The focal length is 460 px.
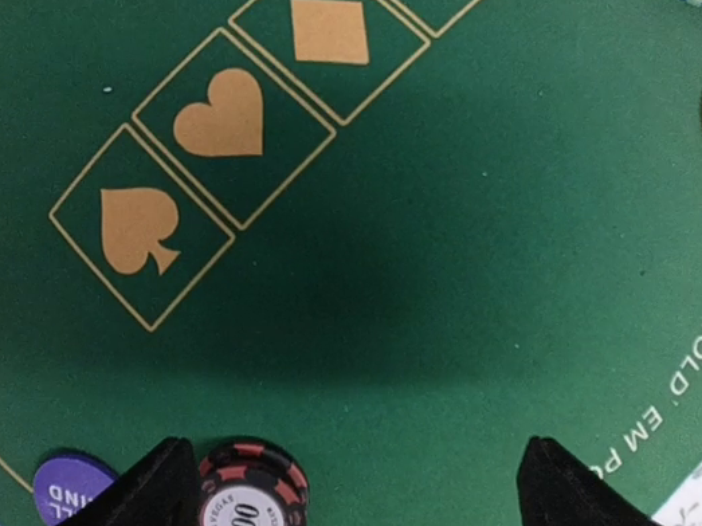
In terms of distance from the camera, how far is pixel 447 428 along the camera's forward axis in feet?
0.48

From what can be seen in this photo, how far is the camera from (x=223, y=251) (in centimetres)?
13.9

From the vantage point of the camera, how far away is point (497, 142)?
14.2 centimetres

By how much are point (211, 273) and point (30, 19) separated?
0.13 metres

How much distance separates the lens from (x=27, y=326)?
0.444 feet

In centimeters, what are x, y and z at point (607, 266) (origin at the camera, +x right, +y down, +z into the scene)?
(9.2, 0.2, 14.7)

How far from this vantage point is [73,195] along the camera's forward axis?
13.4 cm

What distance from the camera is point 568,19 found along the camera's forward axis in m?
0.14

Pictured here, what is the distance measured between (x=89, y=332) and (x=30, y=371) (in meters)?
0.03

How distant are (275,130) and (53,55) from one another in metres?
0.09

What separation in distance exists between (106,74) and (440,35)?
0.12 m

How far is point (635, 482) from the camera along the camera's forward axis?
6.02 inches

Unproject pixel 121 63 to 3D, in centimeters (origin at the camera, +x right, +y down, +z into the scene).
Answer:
(-7.9, -6.7, 13.3)

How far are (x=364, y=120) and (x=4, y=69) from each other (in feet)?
0.46

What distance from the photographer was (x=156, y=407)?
13.9 centimetres

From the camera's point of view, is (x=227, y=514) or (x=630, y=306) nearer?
(x=227, y=514)

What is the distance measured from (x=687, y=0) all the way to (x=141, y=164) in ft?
0.78

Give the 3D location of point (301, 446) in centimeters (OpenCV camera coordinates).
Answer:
(-1.6, 6.1, 14.3)

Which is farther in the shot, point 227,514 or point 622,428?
point 622,428

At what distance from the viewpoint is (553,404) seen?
0.485 feet
